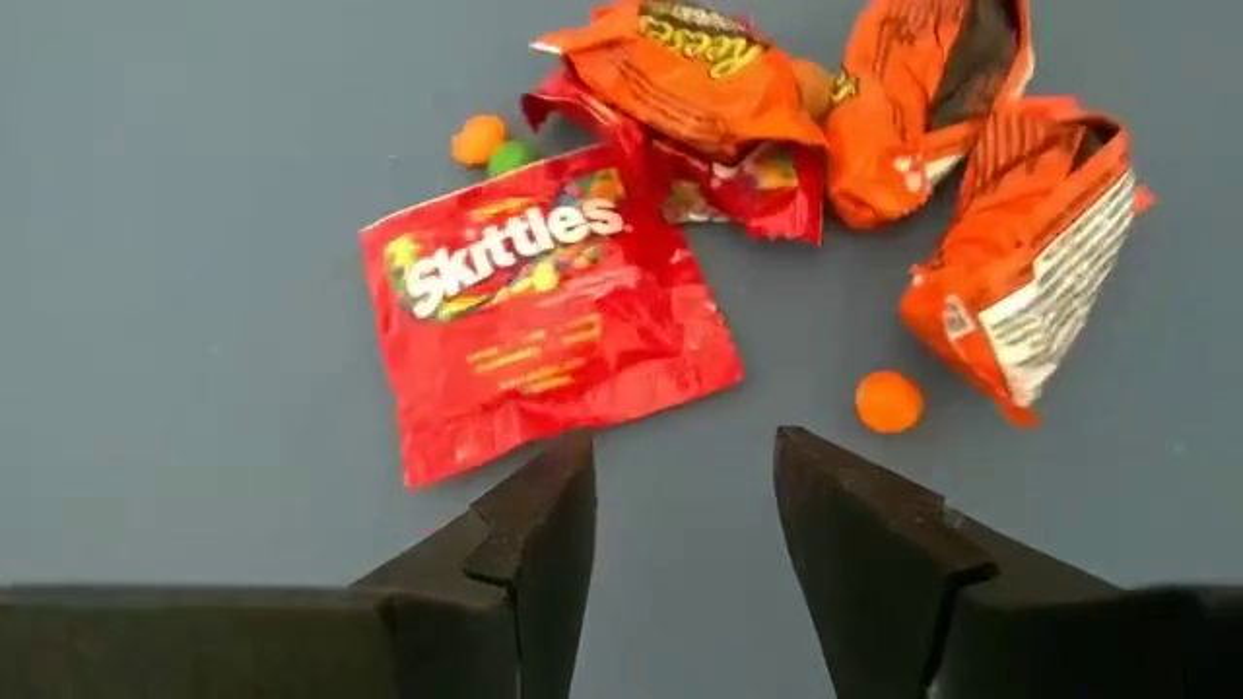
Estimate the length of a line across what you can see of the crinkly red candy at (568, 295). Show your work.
Real span ≈ 8.3 cm
Opposite edges: (382, 355), (692, 256)
Span in pixels = √((692 − 382)² + (355 − 256)²) = 325 px
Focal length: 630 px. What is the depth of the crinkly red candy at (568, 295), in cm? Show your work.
Depth = focal length × real span / span in pixels = 630 × 8.3 / 325 = 16.1 cm
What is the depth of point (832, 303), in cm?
15.0
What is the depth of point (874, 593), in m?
0.071
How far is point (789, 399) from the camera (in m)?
0.146
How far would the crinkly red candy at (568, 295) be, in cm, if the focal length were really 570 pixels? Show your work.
Depth = focal length × real span / span in pixels = 570 × 8.3 / 325 = 14.6 cm
